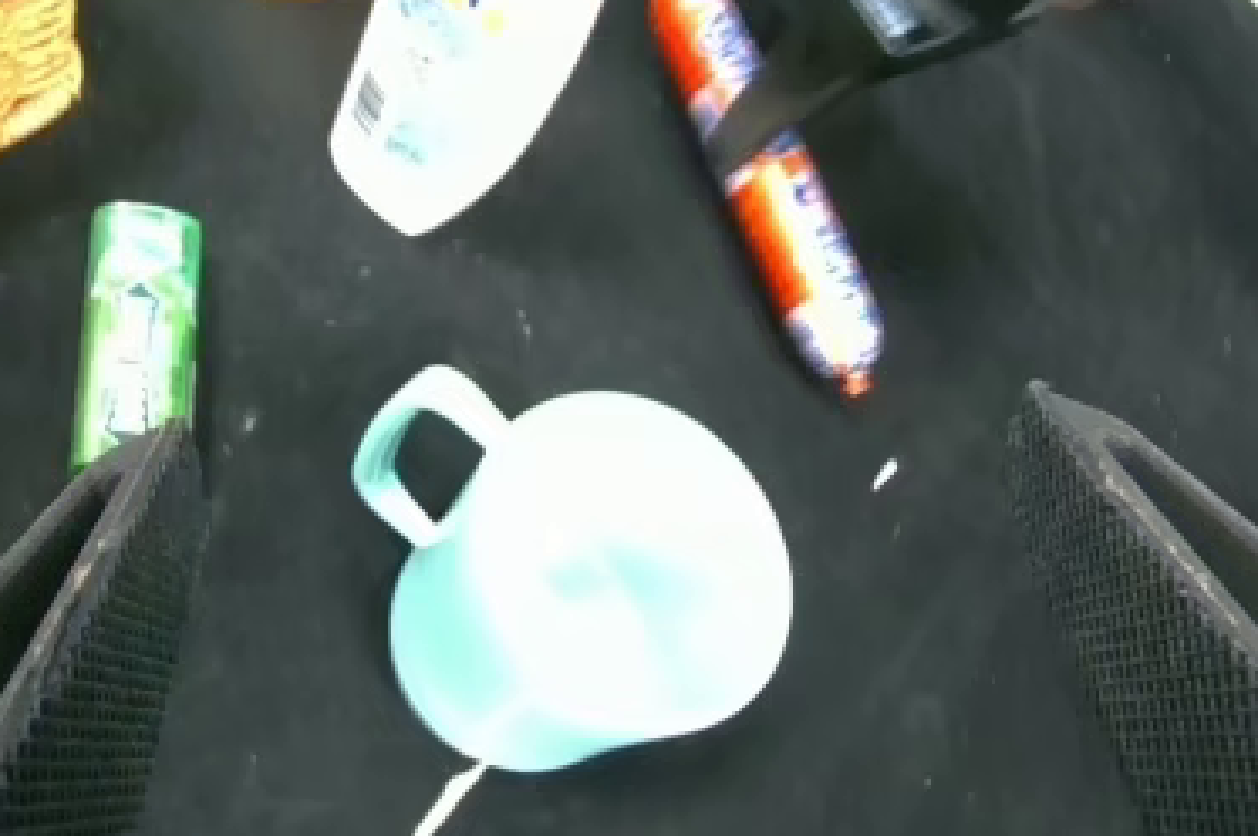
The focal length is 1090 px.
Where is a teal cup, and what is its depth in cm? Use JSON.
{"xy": [591, 588], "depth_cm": 23.5}
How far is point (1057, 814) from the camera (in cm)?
36.8
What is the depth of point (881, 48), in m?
0.311
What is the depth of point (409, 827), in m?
0.288
